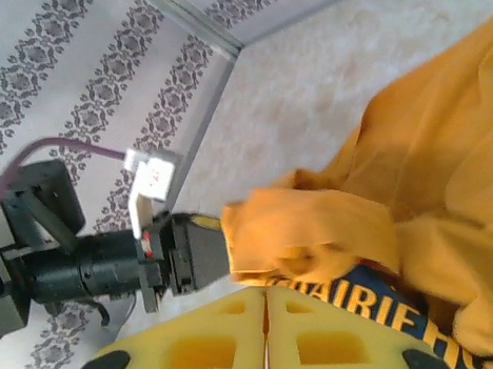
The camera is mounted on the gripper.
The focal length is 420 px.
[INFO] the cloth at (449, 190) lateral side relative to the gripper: right
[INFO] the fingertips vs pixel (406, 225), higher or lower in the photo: lower
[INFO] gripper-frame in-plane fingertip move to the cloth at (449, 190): 15 centimetres to the right, 10 centimetres down
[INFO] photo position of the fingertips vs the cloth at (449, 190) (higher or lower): lower
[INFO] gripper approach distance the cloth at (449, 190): 21 centimetres
